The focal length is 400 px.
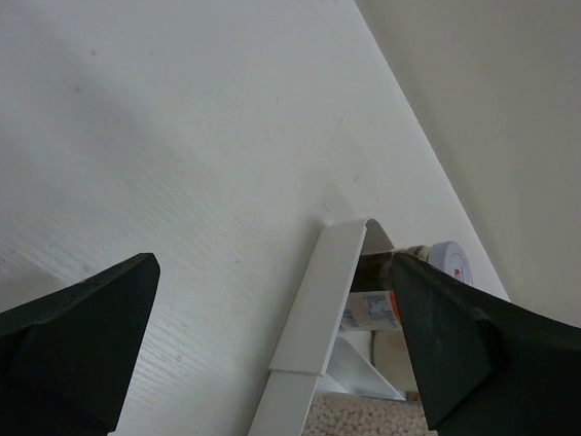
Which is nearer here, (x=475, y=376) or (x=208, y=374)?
(x=475, y=376)

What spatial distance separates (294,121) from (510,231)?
0.552m

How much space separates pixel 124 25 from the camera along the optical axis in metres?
0.219

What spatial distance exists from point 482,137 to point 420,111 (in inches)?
4.04

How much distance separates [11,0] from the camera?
176 mm

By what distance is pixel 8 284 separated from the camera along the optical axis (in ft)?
0.512

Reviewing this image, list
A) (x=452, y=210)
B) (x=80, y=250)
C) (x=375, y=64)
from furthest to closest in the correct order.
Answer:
(x=452, y=210)
(x=375, y=64)
(x=80, y=250)

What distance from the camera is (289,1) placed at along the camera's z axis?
14.12 inches

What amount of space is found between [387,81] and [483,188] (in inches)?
11.07

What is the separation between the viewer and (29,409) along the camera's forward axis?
7.8 centimetres

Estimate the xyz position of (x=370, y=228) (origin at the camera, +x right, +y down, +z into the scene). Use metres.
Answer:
(0.064, 0.009, 0.320)

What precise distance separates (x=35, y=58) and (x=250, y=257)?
158 millimetres

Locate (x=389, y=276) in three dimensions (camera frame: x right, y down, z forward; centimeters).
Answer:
(6.9, 4.1, 28.1)

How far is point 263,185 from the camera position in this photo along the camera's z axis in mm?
286

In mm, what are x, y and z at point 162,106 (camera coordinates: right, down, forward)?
(-74, -64, 230)

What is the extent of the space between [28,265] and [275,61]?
239mm

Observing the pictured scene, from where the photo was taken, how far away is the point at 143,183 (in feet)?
0.693

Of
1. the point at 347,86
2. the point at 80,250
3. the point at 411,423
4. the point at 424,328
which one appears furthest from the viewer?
the point at 347,86

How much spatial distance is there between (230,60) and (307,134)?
92 millimetres

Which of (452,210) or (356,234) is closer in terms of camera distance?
(356,234)

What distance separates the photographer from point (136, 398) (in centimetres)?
18.7

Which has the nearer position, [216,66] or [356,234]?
[216,66]

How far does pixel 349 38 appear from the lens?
440 mm
